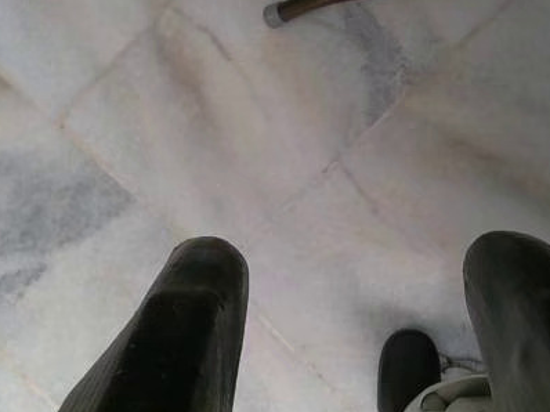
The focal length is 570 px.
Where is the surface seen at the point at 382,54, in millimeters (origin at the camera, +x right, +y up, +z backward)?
(124, 173, -644)

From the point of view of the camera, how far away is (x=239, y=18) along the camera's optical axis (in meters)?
0.667

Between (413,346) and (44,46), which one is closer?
(413,346)

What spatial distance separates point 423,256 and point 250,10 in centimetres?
34.7

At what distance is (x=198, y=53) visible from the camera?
0.670 m

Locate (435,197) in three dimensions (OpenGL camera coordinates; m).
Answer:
(0.183, 0.010, -0.625)

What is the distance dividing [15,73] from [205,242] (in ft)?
2.217

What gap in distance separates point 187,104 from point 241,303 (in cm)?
59.4

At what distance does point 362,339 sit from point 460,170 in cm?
22.1

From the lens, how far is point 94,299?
25.85 inches

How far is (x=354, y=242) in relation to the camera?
63.0 centimetres

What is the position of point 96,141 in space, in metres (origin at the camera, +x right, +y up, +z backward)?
(-0.207, 0.073, -0.674)

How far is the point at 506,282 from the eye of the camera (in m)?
0.083

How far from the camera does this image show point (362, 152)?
638 millimetres

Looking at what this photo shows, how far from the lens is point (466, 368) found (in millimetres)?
602

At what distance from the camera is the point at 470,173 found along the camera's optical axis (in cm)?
62.2

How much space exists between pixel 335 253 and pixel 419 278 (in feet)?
0.326

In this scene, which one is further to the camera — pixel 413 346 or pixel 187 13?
pixel 187 13

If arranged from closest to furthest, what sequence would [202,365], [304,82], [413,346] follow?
[202,365], [413,346], [304,82]

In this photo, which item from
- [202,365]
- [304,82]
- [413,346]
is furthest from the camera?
[304,82]

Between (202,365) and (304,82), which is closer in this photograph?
(202,365)

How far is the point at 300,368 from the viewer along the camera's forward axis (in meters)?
0.622

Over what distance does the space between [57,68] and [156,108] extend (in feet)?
0.421
